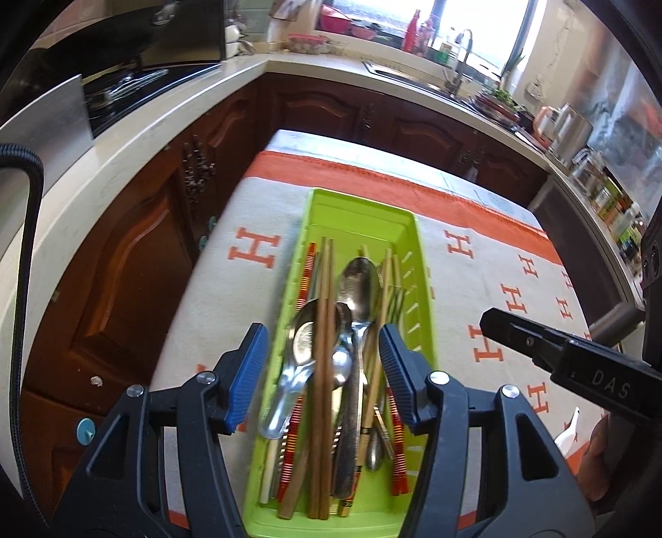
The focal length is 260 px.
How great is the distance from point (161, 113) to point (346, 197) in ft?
0.859

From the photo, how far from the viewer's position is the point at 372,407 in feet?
0.563

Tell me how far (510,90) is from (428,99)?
1.088 m

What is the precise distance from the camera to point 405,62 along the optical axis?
962mm

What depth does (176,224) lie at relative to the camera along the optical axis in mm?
377

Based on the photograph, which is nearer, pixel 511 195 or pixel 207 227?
pixel 207 227

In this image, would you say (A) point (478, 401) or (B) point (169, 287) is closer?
(A) point (478, 401)

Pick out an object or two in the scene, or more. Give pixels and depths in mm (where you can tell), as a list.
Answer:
- kitchen counter (124, 153): 182 mm
- lime green utensil tray (408, 232): 272 mm
- sink (418, 82)

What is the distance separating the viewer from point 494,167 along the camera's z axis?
2.449ft

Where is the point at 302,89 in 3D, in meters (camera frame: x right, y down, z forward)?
(-0.068, -0.510, 0.629)

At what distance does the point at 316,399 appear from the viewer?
0.546 ft

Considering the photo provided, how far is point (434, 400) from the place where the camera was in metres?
0.069

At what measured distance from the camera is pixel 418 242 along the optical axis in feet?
0.799

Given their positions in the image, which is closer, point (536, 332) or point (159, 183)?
point (536, 332)

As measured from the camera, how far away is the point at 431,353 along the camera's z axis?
0.174 meters

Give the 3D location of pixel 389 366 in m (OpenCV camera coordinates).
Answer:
(0.026, 0.042, 0.093)

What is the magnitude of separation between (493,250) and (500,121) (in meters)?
0.857

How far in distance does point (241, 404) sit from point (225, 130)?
1.849ft
